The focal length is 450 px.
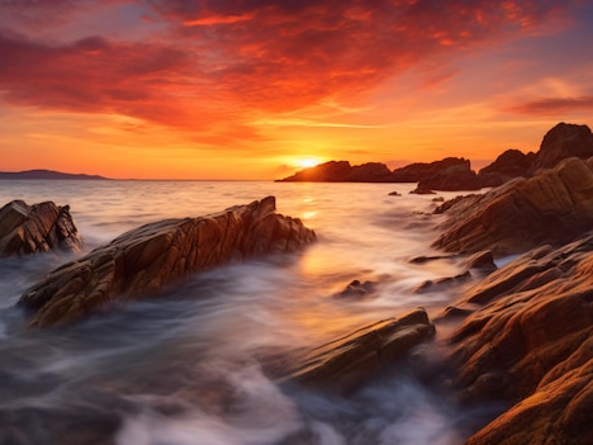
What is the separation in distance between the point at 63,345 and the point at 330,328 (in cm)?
584

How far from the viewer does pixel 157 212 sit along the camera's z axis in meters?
38.4

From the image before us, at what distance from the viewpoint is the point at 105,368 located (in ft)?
29.1

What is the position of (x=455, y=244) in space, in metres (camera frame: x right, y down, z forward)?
(6.42, 0.87, 17.93)

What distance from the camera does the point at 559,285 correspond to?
7.19 m

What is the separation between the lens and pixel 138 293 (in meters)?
12.4

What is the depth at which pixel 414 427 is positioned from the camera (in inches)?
259

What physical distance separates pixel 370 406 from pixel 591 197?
13.9 meters

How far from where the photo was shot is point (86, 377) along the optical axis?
849 cm

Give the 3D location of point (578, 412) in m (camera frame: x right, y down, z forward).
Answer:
(2.68, 1.81, 4.21)

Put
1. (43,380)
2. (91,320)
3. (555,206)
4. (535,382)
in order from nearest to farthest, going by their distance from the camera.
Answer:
(535,382)
(43,380)
(91,320)
(555,206)

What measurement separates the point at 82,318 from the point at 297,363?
18.6 ft

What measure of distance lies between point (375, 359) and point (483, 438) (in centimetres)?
291

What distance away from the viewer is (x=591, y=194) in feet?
53.9

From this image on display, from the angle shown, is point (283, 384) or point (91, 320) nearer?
point (283, 384)

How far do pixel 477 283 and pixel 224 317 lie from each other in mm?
6810

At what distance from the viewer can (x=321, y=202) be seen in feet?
167

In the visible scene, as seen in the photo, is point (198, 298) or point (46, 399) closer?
point (46, 399)

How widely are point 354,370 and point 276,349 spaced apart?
2236 mm

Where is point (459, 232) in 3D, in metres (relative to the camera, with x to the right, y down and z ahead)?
(6.72, 0.42, 18.31)

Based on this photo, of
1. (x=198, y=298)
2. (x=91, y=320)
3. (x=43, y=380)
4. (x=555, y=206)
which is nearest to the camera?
(x=43, y=380)

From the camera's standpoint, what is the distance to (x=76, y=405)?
7.50 meters

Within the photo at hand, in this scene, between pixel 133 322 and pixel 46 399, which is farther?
pixel 133 322
